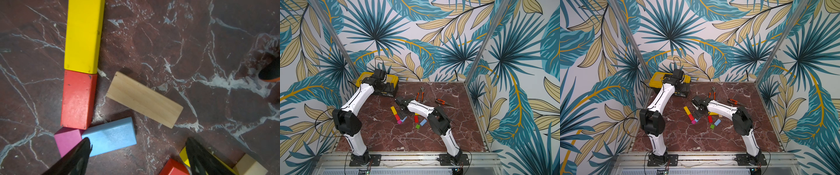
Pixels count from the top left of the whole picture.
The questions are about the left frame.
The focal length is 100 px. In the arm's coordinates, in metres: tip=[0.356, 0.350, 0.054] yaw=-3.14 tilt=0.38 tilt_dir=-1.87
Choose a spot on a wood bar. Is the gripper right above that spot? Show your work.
Wood bar: pixel (144, 99)
Where the gripper would land: (135, 126)
Error right in the picture ≈ 0.008 m
Error up in the picture ≈ 0.033 m
Picture right, in the arm's axes = (cos(yaw), sin(yaw)) = (cos(-3.14), sin(-3.14)) = (-1.000, -0.002)
Picture up, in the arm's axes = (-sin(yaw), cos(yaw)) = (0.002, -1.000)
Move = error right × picture right + error up × picture up = 0.008 × (-1.000, -0.002) + 0.033 × (0.002, -1.000) = (-0.008, -0.033) m
Goal = tip + move = (0.356, 0.350) + (-0.008, -0.033) = (0.348, 0.317) m
Length of the move = √((-0.008)² + (-0.033)²) = 0.034 m
Lined up (within 0.02 m)? 0.034 ≥ 0.02, so no
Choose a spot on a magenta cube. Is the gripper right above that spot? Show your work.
Magenta cube: pixel (66, 139)
Where the gripper would land: (135, 126)
Error right in the picture ≈ -0.081 m
Error up in the picture ≈ -0.011 m
Picture right, in the arm's axes = (cos(yaw), sin(yaw)) = (cos(-3.14), sin(-3.14)) = (-1.000, -0.002)
Picture up, in the arm's axes = (-sin(yaw), cos(yaw)) = (0.002, -1.000)
Move = error right × picture right + error up × picture up = -0.081 × (-1.000, -0.002) + (-0.011) × (0.002, -1.000) = (0.081, 0.011) m
Goal = tip + move = (0.356, 0.350) + (0.081, 0.011) = (0.437, 0.361) m
Length of the move = √(0.081² + 0.011²) = 0.082 m
Lined up (within 0.02 m)? 0.082 ≥ 0.02, so no
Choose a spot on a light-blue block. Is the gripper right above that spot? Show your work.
Light-blue block: pixel (109, 136)
Where the gripper would land: (135, 126)
Error right in the picture ≈ -0.033 m
Error up in the picture ≈ -0.009 m
Picture right, in the arm's axes = (cos(yaw), sin(yaw)) = (cos(-3.14), sin(-3.14)) = (-1.000, -0.002)
Picture up, in the arm's axes = (-sin(yaw), cos(yaw)) = (0.002, -1.000)
Move = error right × picture right + error up × picture up = -0.033 × (-1.000, -0.002) + (-0.009) × (0.002, -1.000) = (0.033, 0.009) m
Goal = tip + move = (0.356, 0.350) + (0.033, 0.009) = (0.389, 0.359) m
Length of the move = √(0.033² + 0.009²) = 0.034 m
Lined up (within 0.02 m)? 0.034 ≥ 0.02, so no
